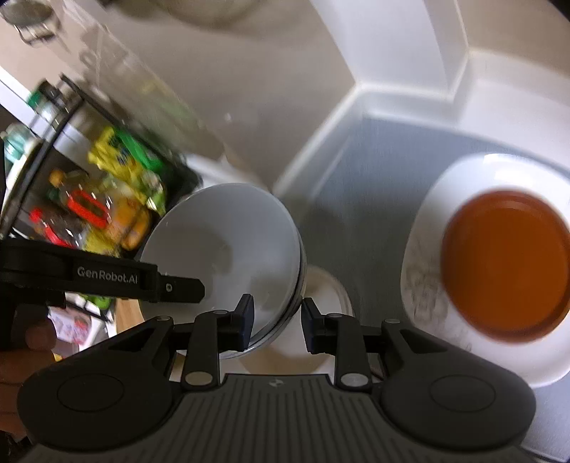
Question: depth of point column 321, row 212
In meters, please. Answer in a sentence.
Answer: Relative to the camera, point column 321, row 212 sits at a depth of 0.33m.

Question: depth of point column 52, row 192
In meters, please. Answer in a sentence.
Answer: Relative to the camera, point column 52, row 192 sits at a depth of 0.39m.

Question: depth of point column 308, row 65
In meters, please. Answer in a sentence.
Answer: Relative to the camera, point column 308, row 65 sits at a depth of 0.28m.

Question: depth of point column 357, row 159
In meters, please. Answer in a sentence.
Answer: Relative to the camera, point column 357, row 159 sits at a depth of 0.33m.

